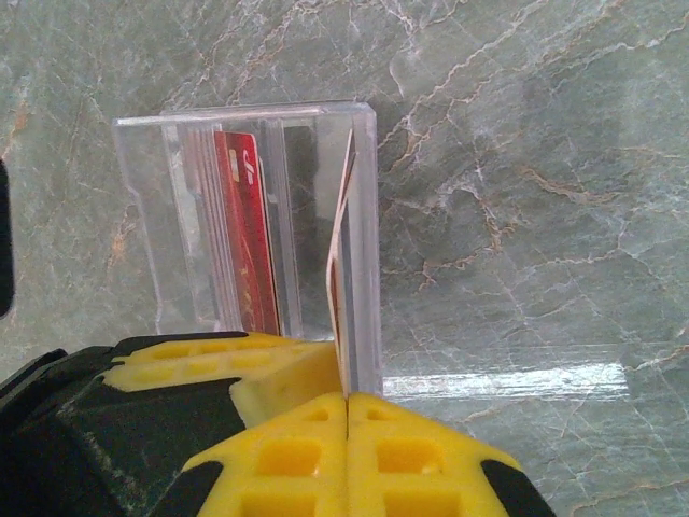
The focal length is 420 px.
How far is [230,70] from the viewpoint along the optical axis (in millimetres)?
183

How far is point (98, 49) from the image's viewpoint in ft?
0.698

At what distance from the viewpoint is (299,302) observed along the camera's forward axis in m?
0.206

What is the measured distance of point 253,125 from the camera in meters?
0.186

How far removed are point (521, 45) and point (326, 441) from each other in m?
0.132

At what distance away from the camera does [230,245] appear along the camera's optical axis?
0.700 ft

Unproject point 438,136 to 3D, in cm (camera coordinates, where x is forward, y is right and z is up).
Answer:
(15.4, 3.3, 4.4)

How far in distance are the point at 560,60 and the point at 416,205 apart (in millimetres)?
67

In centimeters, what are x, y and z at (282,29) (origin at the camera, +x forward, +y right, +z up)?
(16.7, -2.6, 9.0)

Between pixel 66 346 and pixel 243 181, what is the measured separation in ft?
0.779

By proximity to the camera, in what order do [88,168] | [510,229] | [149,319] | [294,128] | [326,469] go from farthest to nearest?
[149,319]
[88,168]
[294,128]
[510,229]
[326,469]

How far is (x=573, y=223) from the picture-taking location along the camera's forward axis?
14.4 centimetres

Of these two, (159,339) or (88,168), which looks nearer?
(159,339)

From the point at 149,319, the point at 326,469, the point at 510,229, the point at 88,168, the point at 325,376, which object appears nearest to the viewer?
the point at 326,469

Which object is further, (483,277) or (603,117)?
(483,277)

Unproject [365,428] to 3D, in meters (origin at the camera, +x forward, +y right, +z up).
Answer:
(0.074, 0.003, -0.030)

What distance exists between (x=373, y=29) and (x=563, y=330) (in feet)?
0.432

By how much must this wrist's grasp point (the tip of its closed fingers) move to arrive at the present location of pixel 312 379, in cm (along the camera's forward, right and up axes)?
(1.9, -1.0, 0.2)

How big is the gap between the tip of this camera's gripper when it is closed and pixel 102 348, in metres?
0.081

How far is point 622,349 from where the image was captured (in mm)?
150

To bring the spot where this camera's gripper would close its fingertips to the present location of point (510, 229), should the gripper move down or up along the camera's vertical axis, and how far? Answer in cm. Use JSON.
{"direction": "up", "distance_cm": 4.4}

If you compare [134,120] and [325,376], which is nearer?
[325,376]

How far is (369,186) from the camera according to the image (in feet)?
0.564

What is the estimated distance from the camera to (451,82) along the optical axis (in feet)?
0.481

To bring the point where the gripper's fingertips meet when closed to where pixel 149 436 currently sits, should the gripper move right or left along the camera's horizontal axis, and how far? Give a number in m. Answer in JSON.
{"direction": "left", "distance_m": 0.044}

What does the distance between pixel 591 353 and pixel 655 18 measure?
0.110 metres

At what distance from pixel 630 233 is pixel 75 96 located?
0.273 meters
